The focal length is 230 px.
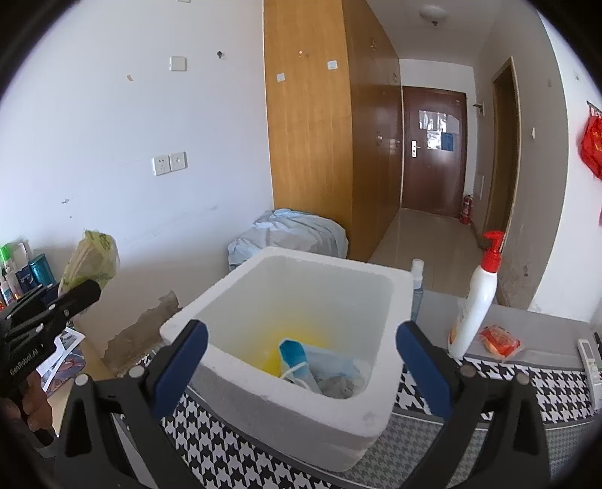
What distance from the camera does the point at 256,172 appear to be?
1.402m

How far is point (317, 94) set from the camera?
1.117 m

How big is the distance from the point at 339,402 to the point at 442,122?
12.524 feet

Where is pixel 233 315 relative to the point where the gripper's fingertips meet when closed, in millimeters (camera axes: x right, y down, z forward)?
(-68, 22, 88)

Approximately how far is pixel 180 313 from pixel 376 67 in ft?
7.213

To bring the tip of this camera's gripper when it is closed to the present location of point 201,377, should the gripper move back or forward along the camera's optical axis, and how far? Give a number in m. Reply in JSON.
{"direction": "forward", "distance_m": 0.019}

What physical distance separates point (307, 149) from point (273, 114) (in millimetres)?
353

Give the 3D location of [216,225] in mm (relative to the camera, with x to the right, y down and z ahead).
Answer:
(-476, -168, 1224)

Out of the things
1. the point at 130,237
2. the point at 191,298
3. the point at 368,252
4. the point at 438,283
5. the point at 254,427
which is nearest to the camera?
the point at 254,427

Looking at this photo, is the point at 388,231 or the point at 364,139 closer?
the point at 364,139

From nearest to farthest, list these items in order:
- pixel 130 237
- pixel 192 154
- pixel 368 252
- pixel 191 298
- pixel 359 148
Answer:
pixel 130 237, pixel 192 154, pixel 191 298, pixel 359 148, pixel 368 252

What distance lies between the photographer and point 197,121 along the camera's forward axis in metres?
0.932

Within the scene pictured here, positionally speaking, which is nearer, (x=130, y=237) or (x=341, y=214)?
(x=130, y=237)

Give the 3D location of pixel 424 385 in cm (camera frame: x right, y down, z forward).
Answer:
(4.9, 5.1, 7.1)

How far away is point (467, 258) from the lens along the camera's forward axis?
197.8 cm

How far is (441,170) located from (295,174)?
2.726 meters

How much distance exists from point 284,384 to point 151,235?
1042mm

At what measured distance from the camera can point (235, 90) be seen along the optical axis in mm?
1053

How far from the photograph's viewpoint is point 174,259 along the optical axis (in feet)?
3.363

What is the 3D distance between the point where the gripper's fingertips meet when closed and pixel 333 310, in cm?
13.6

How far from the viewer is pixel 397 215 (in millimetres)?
3158

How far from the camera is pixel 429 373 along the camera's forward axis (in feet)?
0.229

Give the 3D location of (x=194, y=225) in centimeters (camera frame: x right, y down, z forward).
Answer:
(-55.2, -15.9, 109.5)

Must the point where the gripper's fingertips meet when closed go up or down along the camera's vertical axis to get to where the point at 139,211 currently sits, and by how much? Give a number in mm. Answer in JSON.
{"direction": "up", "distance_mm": 228}

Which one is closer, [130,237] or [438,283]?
[130,237]

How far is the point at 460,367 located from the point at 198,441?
0.291 m

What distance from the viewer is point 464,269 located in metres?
1.791
